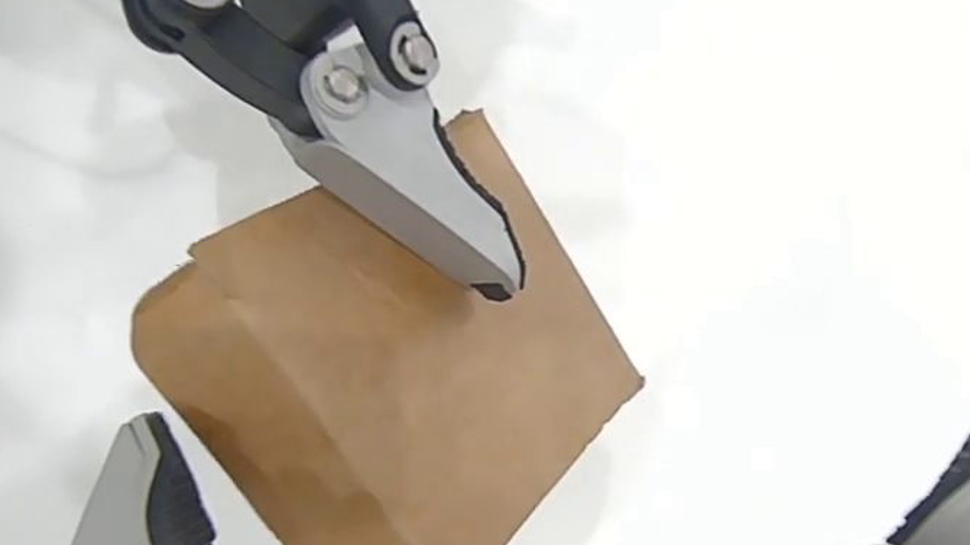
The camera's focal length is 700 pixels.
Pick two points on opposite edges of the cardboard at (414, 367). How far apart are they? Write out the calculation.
True span ≈ 9.2 cm
Opposite edges: (232, 478), (576, 270)
Apparent span = √((576 - 232)² + (478 - 270)²) = 402 px
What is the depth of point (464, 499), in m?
0.141
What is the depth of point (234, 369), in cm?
12.3
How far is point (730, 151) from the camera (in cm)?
27.4
